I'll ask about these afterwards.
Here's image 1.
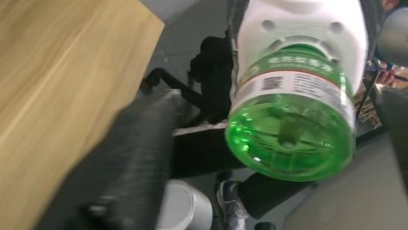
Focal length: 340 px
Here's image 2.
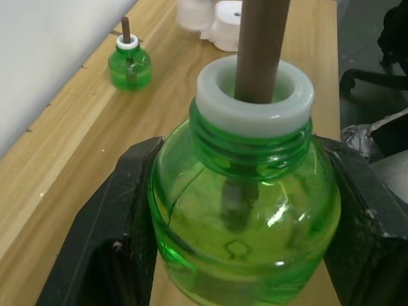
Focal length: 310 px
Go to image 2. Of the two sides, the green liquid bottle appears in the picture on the left.
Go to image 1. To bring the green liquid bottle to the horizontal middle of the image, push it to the left.
